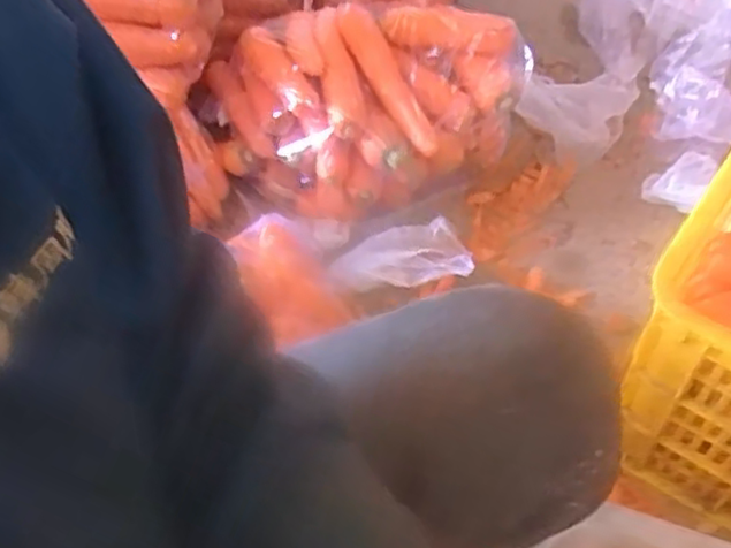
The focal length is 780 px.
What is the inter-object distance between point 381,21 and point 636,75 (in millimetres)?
418

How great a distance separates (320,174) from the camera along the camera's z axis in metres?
1.03

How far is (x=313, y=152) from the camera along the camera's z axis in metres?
1.03

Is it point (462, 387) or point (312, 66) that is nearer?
point (462, 387)

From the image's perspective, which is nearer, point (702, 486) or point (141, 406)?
point (141, 406)

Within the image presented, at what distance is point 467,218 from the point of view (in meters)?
1.11

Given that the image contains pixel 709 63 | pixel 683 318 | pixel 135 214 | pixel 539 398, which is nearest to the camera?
pixel 135 214

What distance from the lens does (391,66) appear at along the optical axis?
104.5 cm

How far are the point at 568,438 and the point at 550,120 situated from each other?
813 millimetres

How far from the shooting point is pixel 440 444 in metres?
0.42

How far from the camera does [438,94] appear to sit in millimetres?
1026

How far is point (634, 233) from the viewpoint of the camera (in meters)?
1.06

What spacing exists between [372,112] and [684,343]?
1.660 ft

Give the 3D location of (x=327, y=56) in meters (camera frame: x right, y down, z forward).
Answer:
(-0.052, -0.279, 1.046)

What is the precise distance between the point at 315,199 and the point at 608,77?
49.3cm

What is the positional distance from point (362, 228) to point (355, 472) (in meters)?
0.80

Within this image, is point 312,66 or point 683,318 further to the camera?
point 312,66

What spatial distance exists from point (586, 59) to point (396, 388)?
99.1 cm

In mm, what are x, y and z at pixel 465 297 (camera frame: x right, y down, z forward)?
(58, 15, 467)

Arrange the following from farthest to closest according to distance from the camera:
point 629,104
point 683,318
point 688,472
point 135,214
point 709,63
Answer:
point 629,104, point 709,63, point 688,472, point 683,318, point 135,214

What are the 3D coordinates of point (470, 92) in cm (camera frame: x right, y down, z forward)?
(12.8, -22.4, 101.9)

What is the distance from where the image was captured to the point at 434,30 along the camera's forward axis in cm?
103.2

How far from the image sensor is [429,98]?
3.368 feet
